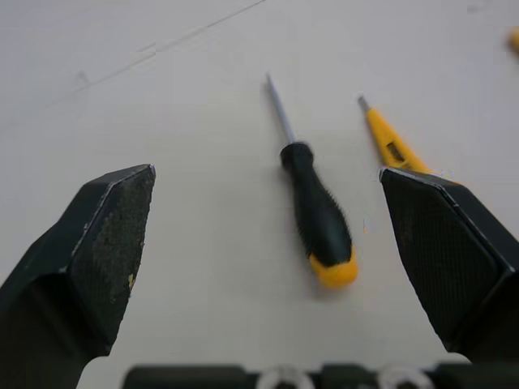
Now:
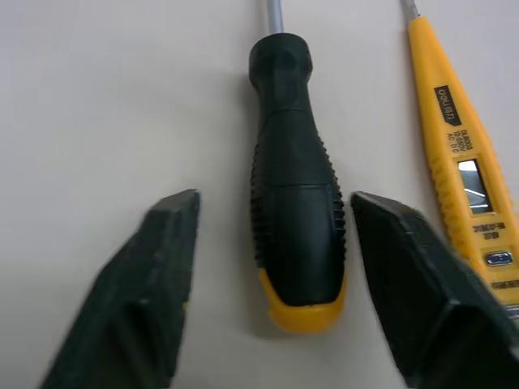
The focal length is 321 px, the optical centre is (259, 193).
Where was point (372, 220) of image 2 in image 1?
on the gripper
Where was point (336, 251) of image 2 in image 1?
on the gripper
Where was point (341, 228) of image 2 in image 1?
on the gripper
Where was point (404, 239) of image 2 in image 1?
on the gripper
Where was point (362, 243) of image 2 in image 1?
on the gripper
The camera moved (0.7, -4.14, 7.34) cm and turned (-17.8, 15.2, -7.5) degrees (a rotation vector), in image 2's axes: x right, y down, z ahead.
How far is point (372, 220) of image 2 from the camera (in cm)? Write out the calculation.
In image 1: it moves with the camera, so can't triangulate
Depth: about 8.4 cm
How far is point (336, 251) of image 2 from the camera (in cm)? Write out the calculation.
In image 1: it moves with the camera, so can't triangulate
Depth: about 8.2 cm
